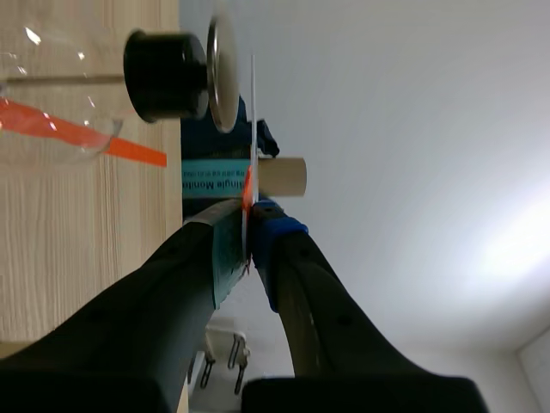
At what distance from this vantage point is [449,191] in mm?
1361

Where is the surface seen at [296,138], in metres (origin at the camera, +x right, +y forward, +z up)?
(0.057, 1.218, 0.240)

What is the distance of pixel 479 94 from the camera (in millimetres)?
1077

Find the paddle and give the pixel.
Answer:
(253,112)

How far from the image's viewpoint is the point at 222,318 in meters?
2.247

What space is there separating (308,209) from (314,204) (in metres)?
0.039

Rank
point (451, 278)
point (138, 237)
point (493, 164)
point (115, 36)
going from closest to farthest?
point (115, 36) < point (138, 237) < point (493, 164) < point (451, 278)

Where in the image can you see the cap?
[225,76]

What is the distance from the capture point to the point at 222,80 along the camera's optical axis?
143mm

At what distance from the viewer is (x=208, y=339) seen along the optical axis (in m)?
2.300

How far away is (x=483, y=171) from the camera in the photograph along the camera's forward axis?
1285mm

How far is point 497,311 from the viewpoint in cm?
205.1

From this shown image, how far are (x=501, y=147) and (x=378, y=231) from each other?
0.597 m

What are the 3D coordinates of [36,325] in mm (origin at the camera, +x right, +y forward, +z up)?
(-174, 237, -86)

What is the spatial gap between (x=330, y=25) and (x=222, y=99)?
96.5cm

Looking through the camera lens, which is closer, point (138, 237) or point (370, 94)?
point (138, 237)

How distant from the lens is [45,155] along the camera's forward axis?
9.79 inches

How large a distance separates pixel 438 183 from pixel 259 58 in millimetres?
843

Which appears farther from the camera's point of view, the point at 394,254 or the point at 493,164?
the point at 394,254
